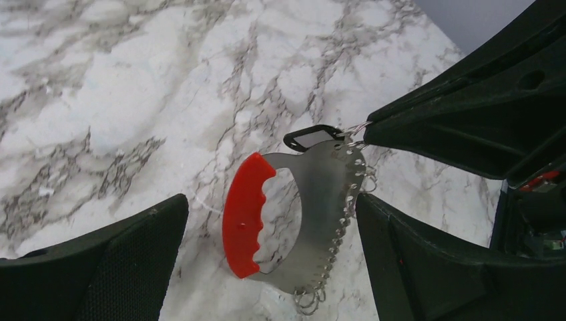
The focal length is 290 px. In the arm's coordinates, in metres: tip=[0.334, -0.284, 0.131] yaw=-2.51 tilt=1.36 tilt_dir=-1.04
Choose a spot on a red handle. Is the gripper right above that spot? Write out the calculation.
Red handle: pixel (242, 225)
Spot straight below the gripper: (236, 229)
Gap right in the image ≈ 0.004 m
Gap up in the image ≈ 0.002 m
Image right, in the arm's axes = (cos(yaw), sin(yaw)) = (cos(-2.51), sin(-2.51)) = (-0.807, -0.590)
Image up, in the arm's axes = (-sin(yaw), cos(yaw)) = (0.590, -0.807)
Move = gap right * image right + gap up * image up = 0.004 * (-0.807, -0.590) + 0.002 * (0.590, -0.807) = (-0.002, -0.004) m
Goal = tip + move = (0.334, -0.284) + (-0.002, -0.004) = (0.332, -0.288) m
Length of the move = sqrt((-0.002)^2 + (-0.004)^2) = 0.004 m
Lined up (within 0.02 m)? 0.004 < 0.02, so yes
